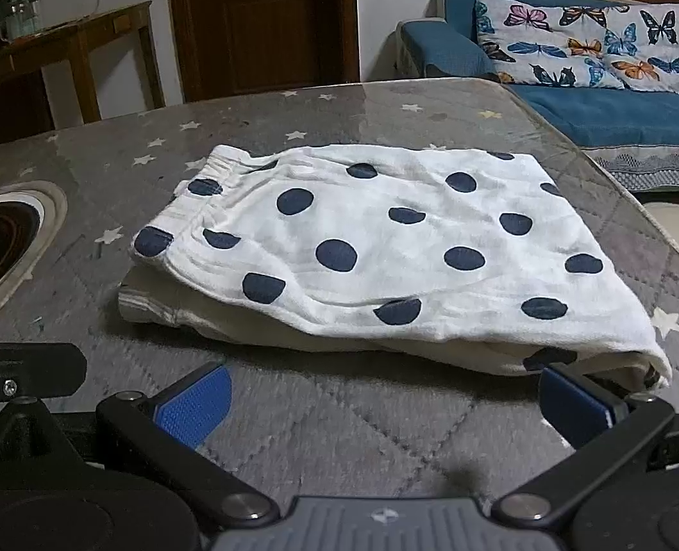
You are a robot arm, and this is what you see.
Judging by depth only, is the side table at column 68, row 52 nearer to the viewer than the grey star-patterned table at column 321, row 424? no
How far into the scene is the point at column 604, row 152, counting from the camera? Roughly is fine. roughly 1368 millimeters
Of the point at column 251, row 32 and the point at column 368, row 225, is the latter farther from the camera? no
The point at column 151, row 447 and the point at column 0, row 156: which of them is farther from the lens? the point at column 0, row 156
